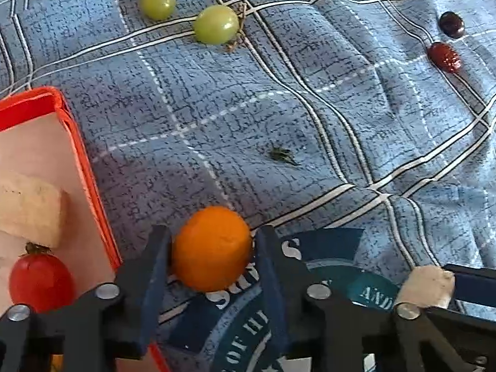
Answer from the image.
Operator: Which side of the frame, right or left, would you cut away to lose the orange near (212, 246) while keeping the red tomato near (39, 282)?
Options: right | left
Robot: right
Operator: If a laser pointer held at the orange near (212, 246) put its dot on the smaller red fruit near (442, 55), in which direction across the image was it shining, right or left?
Options: right | left
Robot: right
Operator: Sweeping your gaze from the left side of the picture, which of the red tomato near (39, 282) or the smaller red fruit near (442, 55) would you notice earlier?
Options: the smaller red fruit | the red tomato
Robot: the red tomato
Operator: Turn the image a quarter turn counterclockwise. Which of the smaller red fruit near (442, 55) or the orange near (212, 246) would then be further right?
Options: the orange | the smaller red fruit
Robot: the orange
Operator: Panning which way, right or left, would be sensible if you want the blue checked cloth near (445, 168) centred in the shot?
Options: left | right
Robot: right
